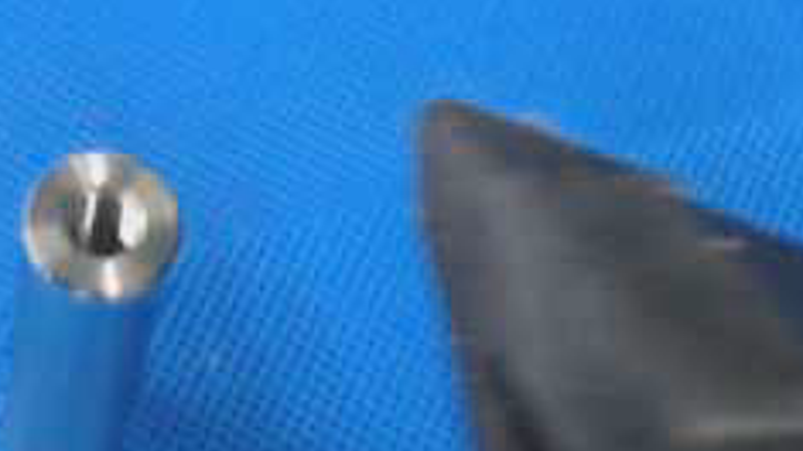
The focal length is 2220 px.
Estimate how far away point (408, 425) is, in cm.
20.9
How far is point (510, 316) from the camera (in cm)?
12.9
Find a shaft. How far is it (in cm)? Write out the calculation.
Pixel: (76, 319)
Opposite edges: (16, 313), (153, 325)
Size in the image = sqrt((153 - 16)^2 + (325 - 313)^2) = 138 px
True size: about 1.1 cm
Depth = focal length * true size / size in the image = 2220 * 1.1 / 138 = 17.7 cm
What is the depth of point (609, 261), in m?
0.115
